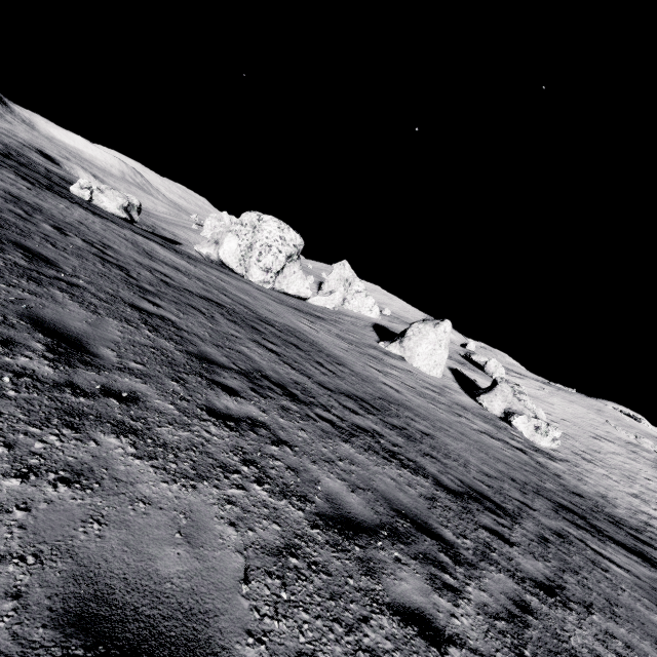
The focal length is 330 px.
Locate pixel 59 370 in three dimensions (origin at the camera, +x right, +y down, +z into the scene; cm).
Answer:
(-301, 46, 367)

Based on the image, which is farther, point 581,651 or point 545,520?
point 545,520

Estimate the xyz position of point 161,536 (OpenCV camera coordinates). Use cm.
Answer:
(-126, 157, 248)

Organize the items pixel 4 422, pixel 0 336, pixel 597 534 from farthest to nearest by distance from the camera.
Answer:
pixel 597 534, pixel 0 336, pixel 4 422

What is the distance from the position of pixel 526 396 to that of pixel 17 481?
26692 mm

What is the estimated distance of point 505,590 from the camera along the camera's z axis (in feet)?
14.9

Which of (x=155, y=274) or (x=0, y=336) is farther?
(x=155, y=274)

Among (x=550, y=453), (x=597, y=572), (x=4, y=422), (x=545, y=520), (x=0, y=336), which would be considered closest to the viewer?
(x=4, y=422)

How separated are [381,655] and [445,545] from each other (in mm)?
2626

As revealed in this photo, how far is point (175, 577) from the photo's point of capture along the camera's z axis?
88.7 inches

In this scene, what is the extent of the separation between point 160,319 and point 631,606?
37.6ft

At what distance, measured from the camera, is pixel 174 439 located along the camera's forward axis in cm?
362

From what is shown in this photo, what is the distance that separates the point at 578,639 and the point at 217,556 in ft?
17.0

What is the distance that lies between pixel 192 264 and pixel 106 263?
1226cm

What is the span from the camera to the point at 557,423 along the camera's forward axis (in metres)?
30.4

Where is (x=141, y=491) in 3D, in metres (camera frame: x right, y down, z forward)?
(-1.57, 1.37, 2.76)

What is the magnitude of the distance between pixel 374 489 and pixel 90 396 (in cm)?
411

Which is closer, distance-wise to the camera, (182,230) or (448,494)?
(448,494)

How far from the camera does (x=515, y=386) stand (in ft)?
80.3

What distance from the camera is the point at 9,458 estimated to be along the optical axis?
7.91 feet

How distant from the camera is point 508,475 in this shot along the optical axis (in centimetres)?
1163

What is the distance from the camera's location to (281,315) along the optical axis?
19984 millimetres

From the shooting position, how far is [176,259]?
1942 cm
